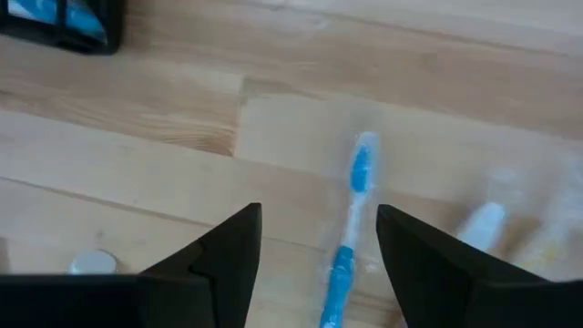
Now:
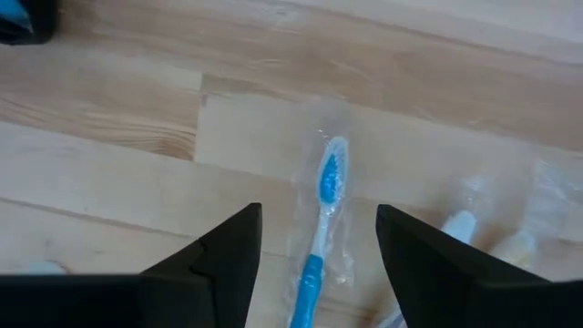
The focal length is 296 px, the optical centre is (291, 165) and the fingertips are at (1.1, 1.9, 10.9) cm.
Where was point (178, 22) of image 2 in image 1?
[223, 32]
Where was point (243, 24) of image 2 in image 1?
[280, 32]
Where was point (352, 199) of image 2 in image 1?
[381, 191]
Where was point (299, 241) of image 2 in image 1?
[329, 233]
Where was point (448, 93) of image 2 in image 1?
[471, 90]
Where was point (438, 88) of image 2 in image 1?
[461, 86]
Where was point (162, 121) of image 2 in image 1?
[205, 120]
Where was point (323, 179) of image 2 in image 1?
[354, 172]
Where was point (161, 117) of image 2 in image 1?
[205, 116]
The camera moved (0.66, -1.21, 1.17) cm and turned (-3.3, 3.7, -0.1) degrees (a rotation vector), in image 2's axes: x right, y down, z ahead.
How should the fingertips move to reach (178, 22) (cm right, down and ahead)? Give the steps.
Match in image 1: (223, 32)
Lens distortion: small
With the camera's turn undone = (223, 32) rotated by (3.3, -3.7, 0.1) degrees = (201, 8)
Disparity in x = 201 - 178 = 23 px
Pixels from centre = 201 - 291 = -90 px
Depth = (focal length × move right - pixels from centre × move ahead) / disparity = (296 × 0.66 - (-90) × 1.17) / 23 = (195.36 - (-105.3)) / 23 = 300.66 / 23 = 13.1 cm
Right of the camera = (x - centre x) × depth / focal length = (178 - 291) × 13.1 / 296 = -5.0 cm
Down from the camera = (y - centre y) × depth / focal length = (22 - 165) × 13.1 / 296 = -6.3 cm
From the fingertips = (right, down, depth) - fingertips = (-5.0, -6.3, 13.1) - (1.1, 1.9, 10.9) = (-6.1, -8.2, 2.2) cm
Is that point where the fingertips would close? no
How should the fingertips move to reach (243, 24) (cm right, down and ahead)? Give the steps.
Match in image 1: (280, 32)
Lens distortion: small
With the camera's turn undone = (280, 32) rotated by (3.3, -3.7, 0.1) degrees = (260, 10)
Disparity in x = 260 - 243 = 17 px
Pixels from centre = 260 - 291 = -31 px
Depth = (focal length × move right - pixels from centre × move ahead) / disparity = (296 × 0.66 - (-31) × 1.17) / 17 = (195.36 - (-36.27)) / 17 = 231.63 / 17 = 13.6 cm
Right of the camera = (x - centre x) × depth / focal length = (243 - 291) × 13.6 / 296 = -2.2 cm
Down from the camera = (y - centre y) × depth / focal length = (24 - 165) × 13.6 / 296 = -6.5 cm
From the fingertips = (right, down, depth) - fingertips = (-2.2, -6.5, 13.6) - (1.1, 1.9, 10.9) = (-3.3, -8.4, 2.7) cm
Is that point where the fingertips would close? no
